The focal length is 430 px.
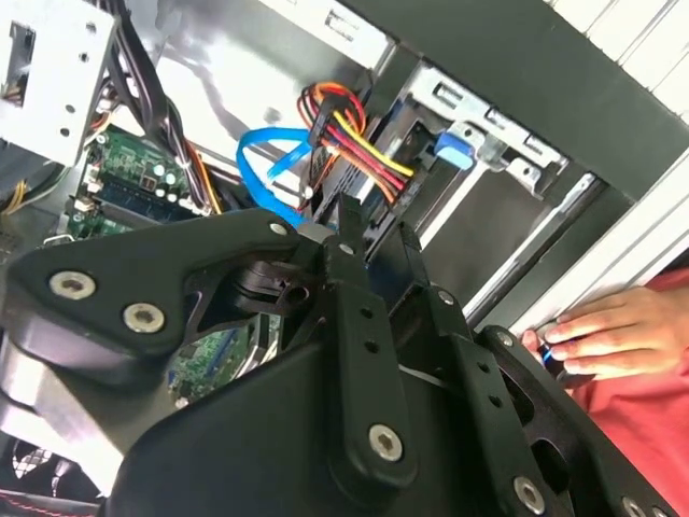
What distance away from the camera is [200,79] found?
30.9cm

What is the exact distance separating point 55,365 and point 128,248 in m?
0.025

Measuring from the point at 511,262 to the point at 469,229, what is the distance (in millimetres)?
77

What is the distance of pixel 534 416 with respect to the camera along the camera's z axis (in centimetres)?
10.9

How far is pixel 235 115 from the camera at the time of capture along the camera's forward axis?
12.86 inches

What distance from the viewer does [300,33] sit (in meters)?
0.300

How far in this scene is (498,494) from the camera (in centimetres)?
6.6

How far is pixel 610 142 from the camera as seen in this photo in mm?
176

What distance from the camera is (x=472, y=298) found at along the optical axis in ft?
0.742

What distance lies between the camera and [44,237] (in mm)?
324

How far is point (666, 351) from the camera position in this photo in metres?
0.427

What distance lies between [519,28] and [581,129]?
5.1 centimetres

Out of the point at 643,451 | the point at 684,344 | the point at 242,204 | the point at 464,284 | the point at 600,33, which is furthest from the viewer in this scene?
the point at 643,451

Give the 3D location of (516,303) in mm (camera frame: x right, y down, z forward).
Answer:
(90, 25, 220)

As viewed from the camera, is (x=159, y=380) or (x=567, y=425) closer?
(x=159, y=380)

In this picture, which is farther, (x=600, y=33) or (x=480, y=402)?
(x=600, y=33)

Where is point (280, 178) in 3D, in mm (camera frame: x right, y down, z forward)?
(-52, -63, 352)

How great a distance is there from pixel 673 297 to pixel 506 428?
20.08 inches

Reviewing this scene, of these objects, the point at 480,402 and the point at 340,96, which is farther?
the point at 340,96

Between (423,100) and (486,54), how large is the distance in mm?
27

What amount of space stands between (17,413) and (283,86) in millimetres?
290

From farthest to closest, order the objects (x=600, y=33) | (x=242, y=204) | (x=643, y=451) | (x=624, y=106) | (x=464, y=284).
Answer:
(x=643, y=451), (x=600, y=33), (x=242, y=204), (x=464, y=284), (x=624, y=106)

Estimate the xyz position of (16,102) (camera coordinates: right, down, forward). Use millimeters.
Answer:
(-121, -56, 156)
